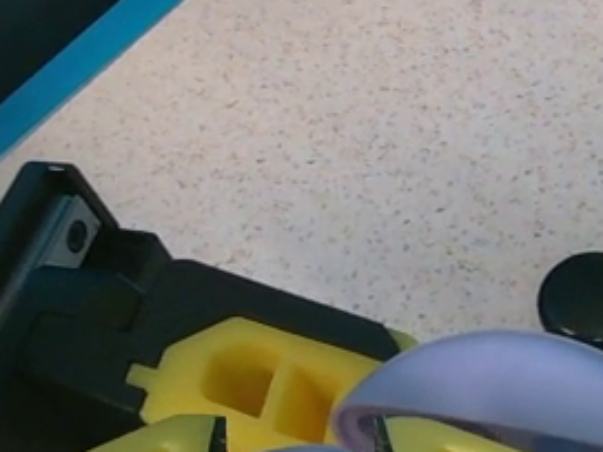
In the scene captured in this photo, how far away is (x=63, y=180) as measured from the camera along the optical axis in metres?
0.156

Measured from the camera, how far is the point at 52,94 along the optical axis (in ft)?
2.240

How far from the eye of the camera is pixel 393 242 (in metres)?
0.465

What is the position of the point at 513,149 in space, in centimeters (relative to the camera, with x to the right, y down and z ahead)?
(11.3, -4.1, 46.5)

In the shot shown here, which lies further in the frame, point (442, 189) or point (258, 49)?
point (258, 49)

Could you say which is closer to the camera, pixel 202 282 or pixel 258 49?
pixel 202 282

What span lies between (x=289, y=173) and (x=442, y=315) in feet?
0.457

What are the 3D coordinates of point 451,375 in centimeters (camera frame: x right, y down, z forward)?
(1.8, 1.8, 10.6)

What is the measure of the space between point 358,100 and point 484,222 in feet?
0.414

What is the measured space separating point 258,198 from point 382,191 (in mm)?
80

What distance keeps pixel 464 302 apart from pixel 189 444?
14.04 inches

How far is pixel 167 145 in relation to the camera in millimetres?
579

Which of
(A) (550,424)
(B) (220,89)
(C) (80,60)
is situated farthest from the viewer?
(C) (80,60)

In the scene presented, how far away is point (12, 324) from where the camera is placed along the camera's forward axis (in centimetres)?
13.2

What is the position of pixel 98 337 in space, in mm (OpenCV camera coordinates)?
(-30, 16, 129)

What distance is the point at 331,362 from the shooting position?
130mm

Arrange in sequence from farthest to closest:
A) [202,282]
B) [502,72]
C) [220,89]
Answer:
[220,89] > [502,72] > [202,282]

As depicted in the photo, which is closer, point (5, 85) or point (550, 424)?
point (550, 424)

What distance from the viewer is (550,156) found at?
453mm

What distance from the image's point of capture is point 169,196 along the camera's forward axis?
553mm

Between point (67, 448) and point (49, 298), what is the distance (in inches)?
0.91

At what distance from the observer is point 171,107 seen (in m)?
0.599
